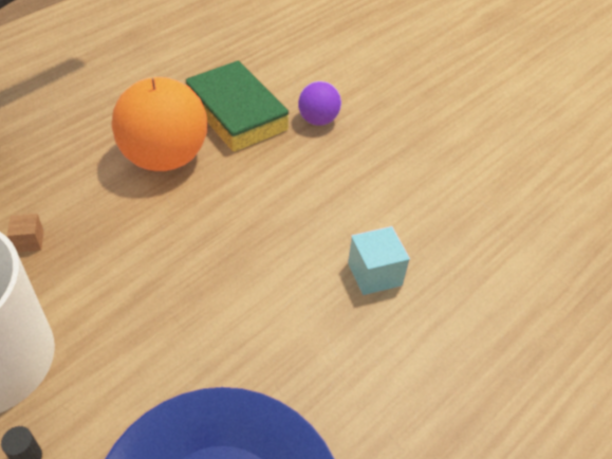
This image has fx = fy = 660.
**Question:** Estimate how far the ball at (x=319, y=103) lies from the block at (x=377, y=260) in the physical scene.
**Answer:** 7.1 inches.

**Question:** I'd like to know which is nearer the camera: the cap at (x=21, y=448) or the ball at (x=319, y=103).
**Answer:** The cap.

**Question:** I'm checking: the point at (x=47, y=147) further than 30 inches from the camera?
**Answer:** No.

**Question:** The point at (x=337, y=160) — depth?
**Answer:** 23.3 inches.

